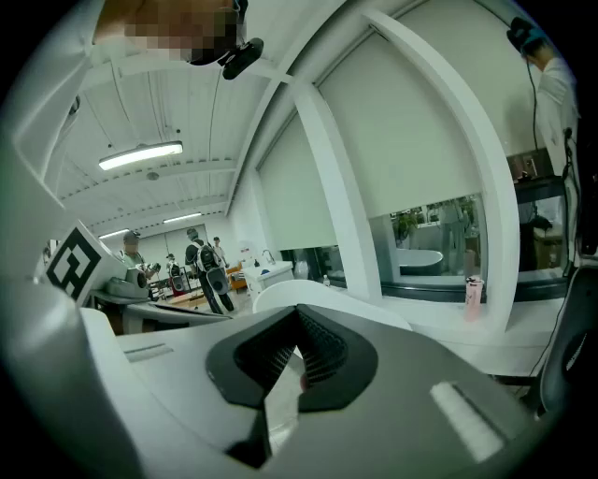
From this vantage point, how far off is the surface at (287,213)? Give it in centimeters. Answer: Approximately 200.6 cm.
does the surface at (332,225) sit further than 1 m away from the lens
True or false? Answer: true
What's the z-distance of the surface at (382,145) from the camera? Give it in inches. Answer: Approximately 31.0 in.
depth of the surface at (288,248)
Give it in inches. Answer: The camera is 87.0 in from the surface at (288,248).
